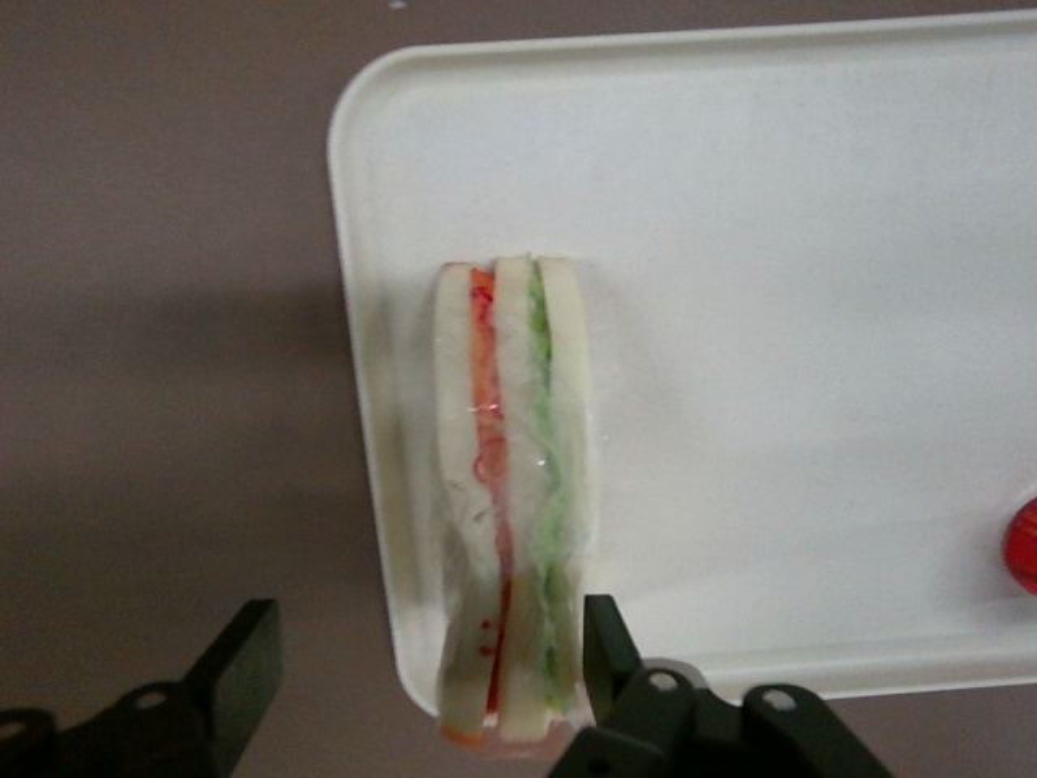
Question: Would the sandwich go between two walls 2.8 inches apart?
Answer: Yes.

Question: Figure out whether the sandwich or the tray is nearer the camera.
Answer: The sandwich.

